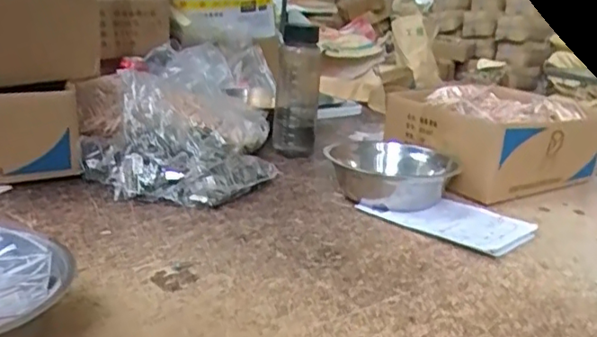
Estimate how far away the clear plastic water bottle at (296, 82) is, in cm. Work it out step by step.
Edges: (303, 25), (291, 157)
Real size: about 24.9 cm
Apparent size = sqrt((303 - 291)^2 + (157 - 25)^2) = 133 px
Focal length: about 570 px
Depth = focal length * real size / apparent size = 570 * 24.9 / 133 = 106.7 cm
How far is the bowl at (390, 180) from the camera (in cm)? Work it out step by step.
Edges: (322, 151), (459, 172)
Real size: about 21.9 cm
Apparent size = sqrt((459 - 322)^2 + (172 - 151)^2) = 139 px
Depth = focal length * real size / apparent size = 570 * 21.9 / 139 = 89.8 cm
